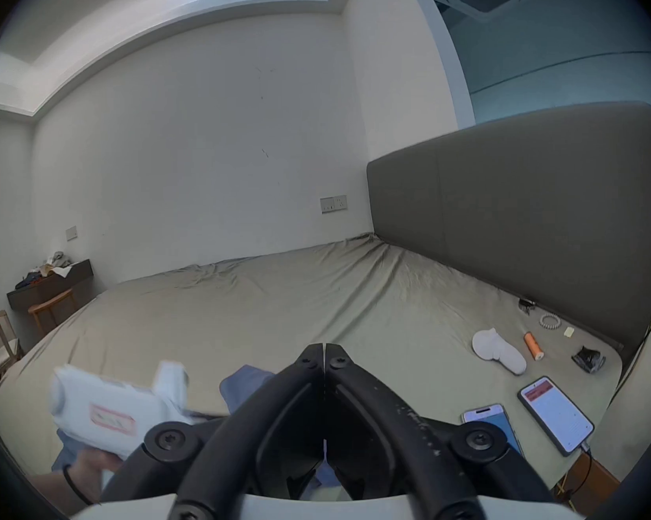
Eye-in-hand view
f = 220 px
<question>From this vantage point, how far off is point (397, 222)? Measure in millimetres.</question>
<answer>1145 millimetres</answer>
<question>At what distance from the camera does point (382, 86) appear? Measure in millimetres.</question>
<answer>989 millimetres</answer>
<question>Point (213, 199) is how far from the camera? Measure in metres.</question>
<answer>1.295 metres</answer>
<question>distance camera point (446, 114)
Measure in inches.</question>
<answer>25.4 inches</answer>
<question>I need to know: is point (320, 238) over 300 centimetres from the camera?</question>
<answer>no</answer>
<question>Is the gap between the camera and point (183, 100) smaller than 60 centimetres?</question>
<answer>no</answer>
